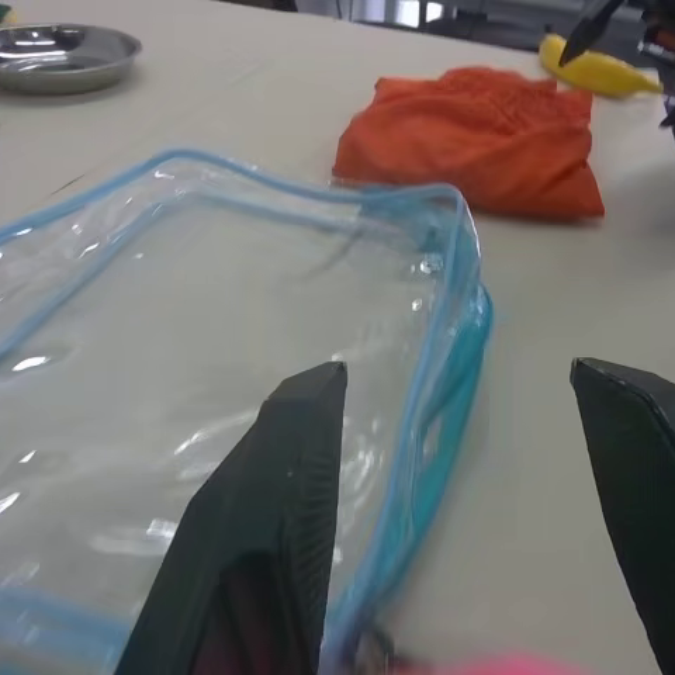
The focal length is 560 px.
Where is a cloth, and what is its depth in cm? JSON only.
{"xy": [498, 134], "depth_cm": 40.2}
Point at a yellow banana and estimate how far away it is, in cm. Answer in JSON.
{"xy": [598, 73], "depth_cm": 58.5}
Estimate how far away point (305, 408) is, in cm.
7.7
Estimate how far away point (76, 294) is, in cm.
26.8
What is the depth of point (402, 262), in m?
0.314
